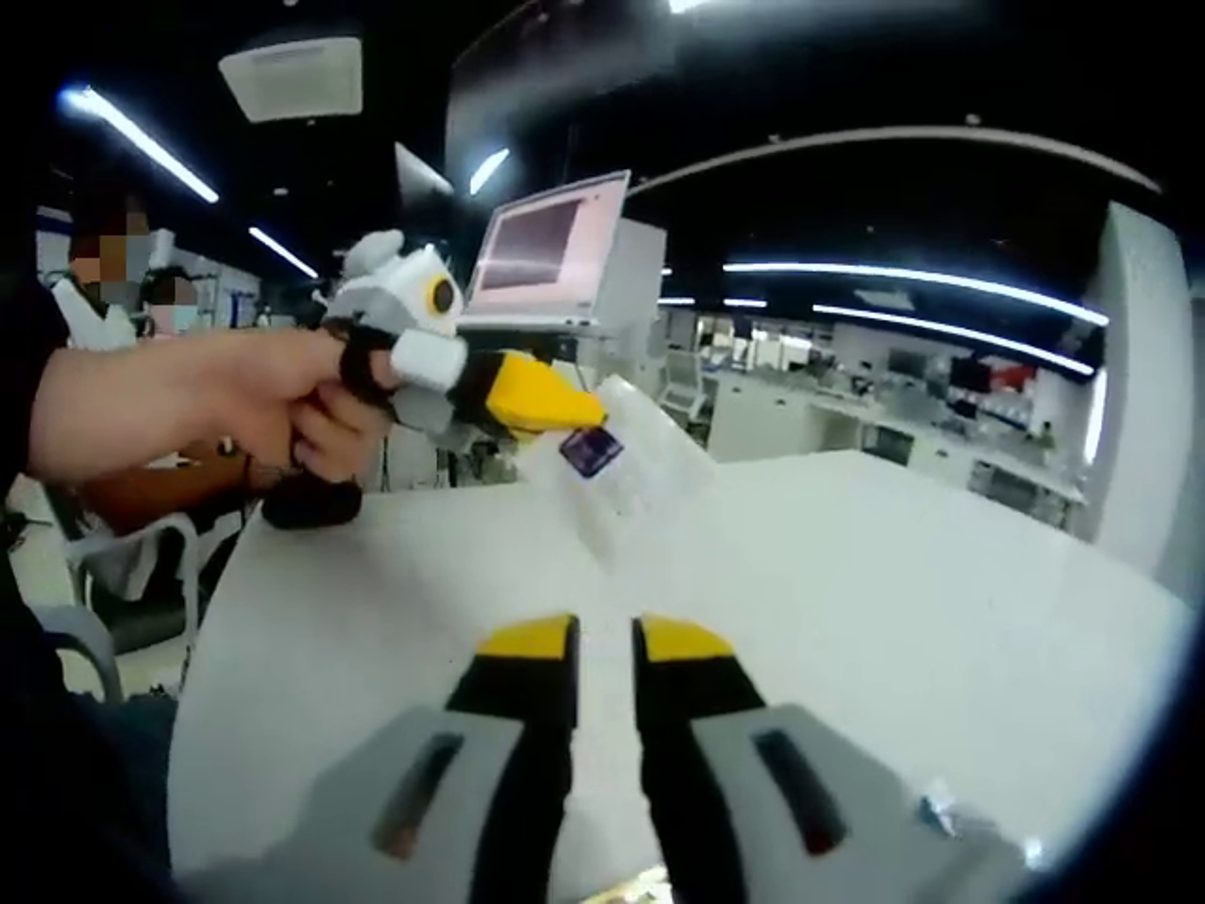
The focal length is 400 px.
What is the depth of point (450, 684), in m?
0.162
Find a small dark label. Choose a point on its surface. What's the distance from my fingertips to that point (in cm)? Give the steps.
Where the fingertips would meet: pixel (634, 608), depth ≈ 12.8 cm
Small dark label: pixel (594, 451), depth ≈ 16.4 cm
Ahead = object depth - fingertip depth = 16.4 - 12.8 = 3.6 cm
Right of the fingertips ≈ -1.4 cm
Down from the fingertips ≈ -5.4 cm
Distance = √(ahead² + right² + down²) = √(3.6² + (-1.4)² + (-5.4)²) = 6.6 cm
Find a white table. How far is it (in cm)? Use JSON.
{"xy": [904, 603], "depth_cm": 24.6}
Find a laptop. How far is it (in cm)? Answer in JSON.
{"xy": [552, 245], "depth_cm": 57.1}
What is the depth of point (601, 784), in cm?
12.0
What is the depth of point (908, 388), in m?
3.795
